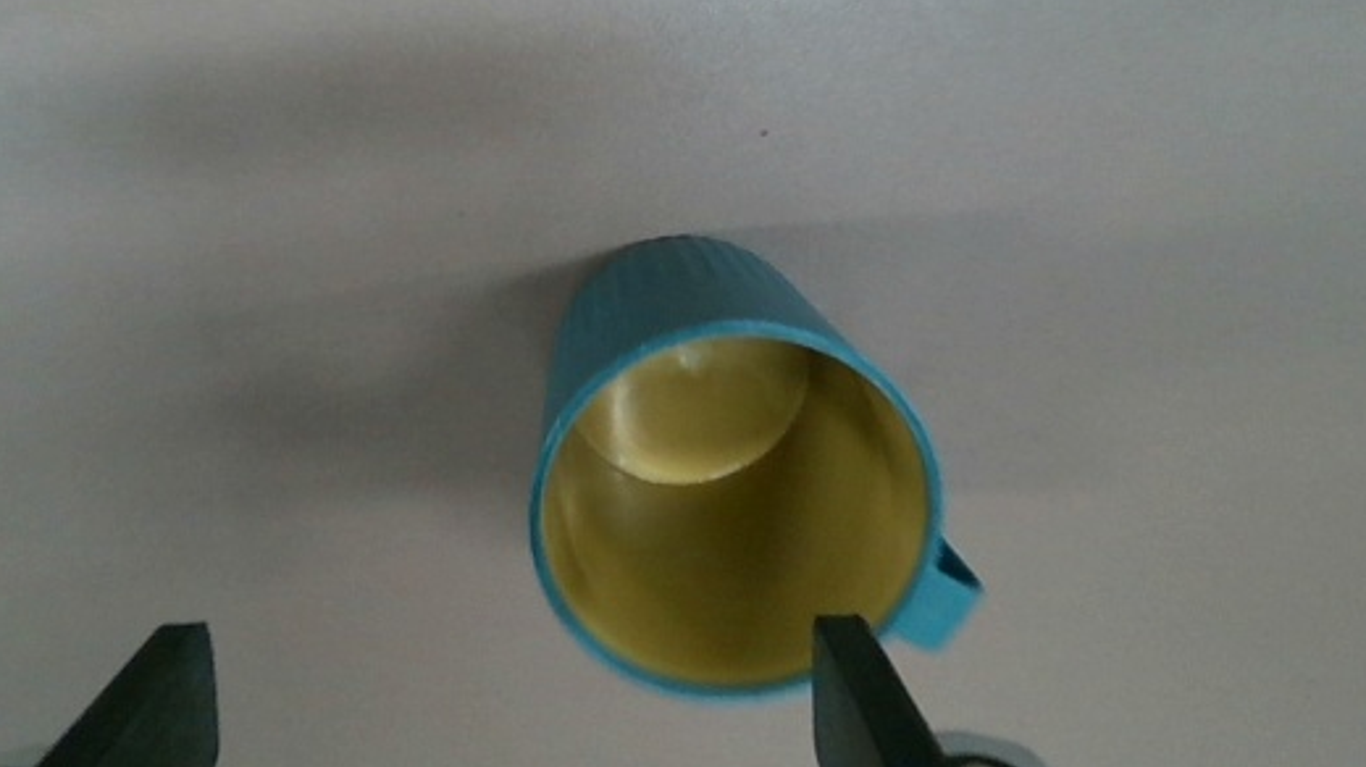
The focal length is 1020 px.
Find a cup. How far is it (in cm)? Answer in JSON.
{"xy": [736, 474], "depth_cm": 30.3}
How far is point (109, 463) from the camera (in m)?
0.304
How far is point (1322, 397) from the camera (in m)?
0.301
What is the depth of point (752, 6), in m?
0.275
